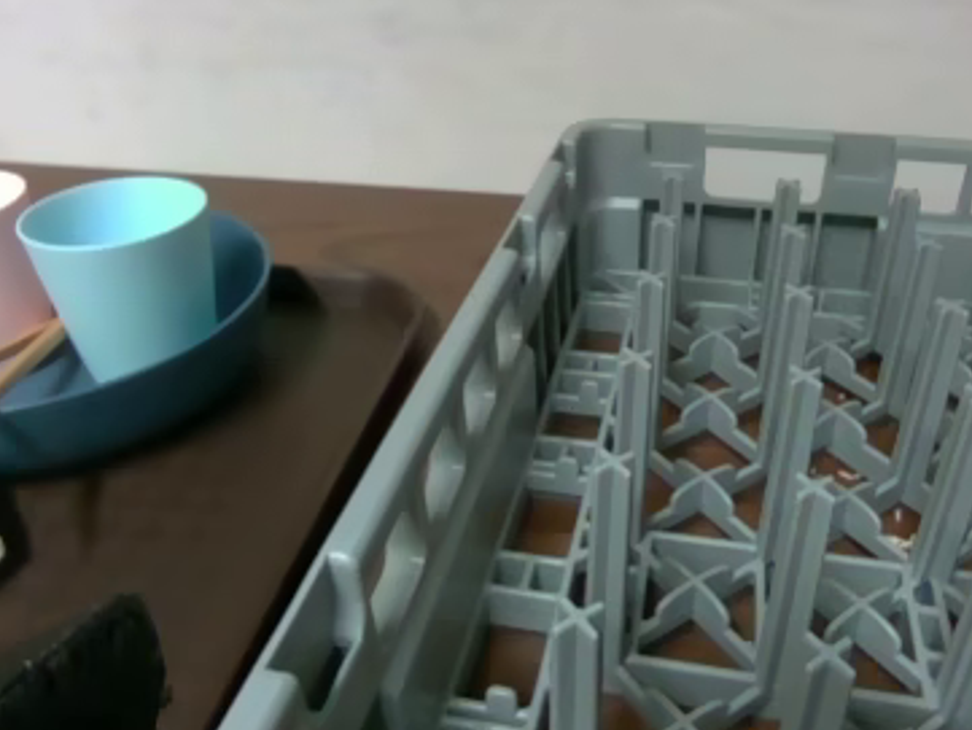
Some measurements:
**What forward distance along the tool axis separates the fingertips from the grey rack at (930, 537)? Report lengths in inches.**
7

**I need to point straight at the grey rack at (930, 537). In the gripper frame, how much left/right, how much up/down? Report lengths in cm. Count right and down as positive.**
[12, 11]

